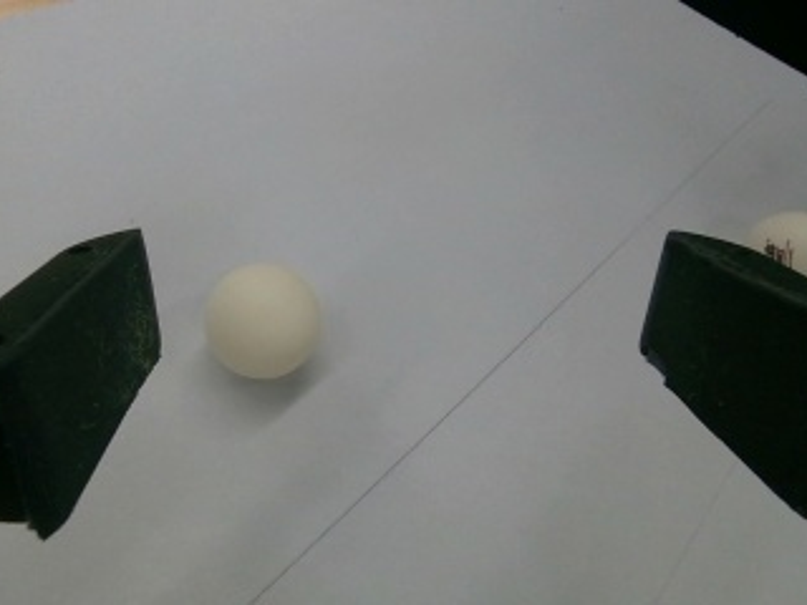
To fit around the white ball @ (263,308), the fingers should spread 3.6 cm.
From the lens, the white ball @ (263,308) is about 17.5 cm away.
